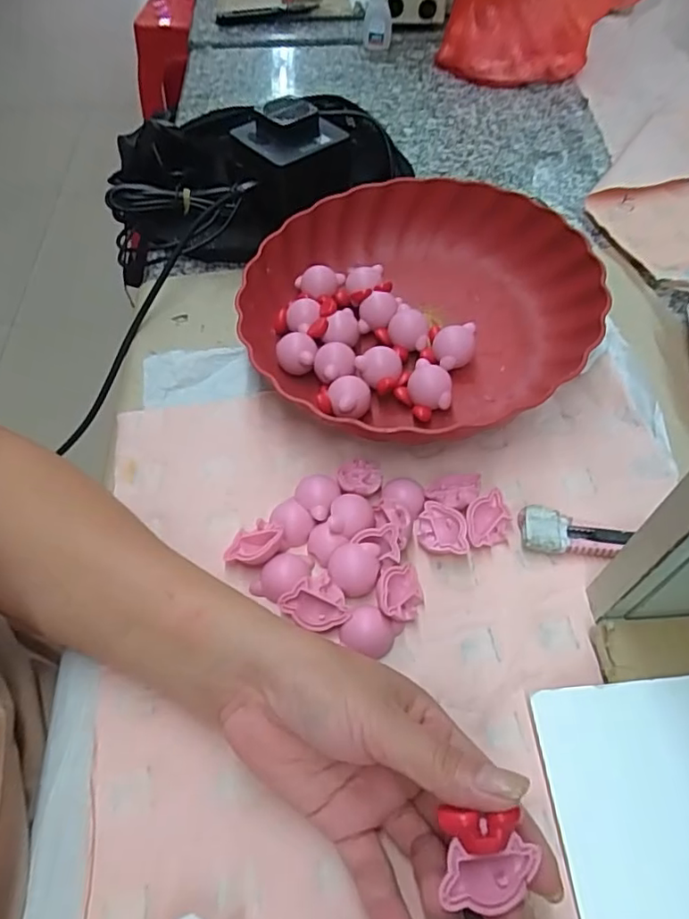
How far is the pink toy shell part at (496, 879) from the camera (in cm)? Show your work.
Edges: (445, 873), (537, 873)
Real span ≈ 3.4 cm
Span in the image = 537 − 445 = 92 px
Focal length ≈ 580 px
Depth = focal length × real span ÷ span in the image = 580 × 3.4 ÷ 92 = 21.4 cm
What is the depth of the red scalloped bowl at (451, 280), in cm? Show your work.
Edges: (235, 309), (611, 309)
Real span ≈ 27.3 cm
Span in the image = 611 − 235 = 376 px
Depth = focal length × real span ÷ span in the image = 580 × 27.3 ÷ 376 = 42.1 cm
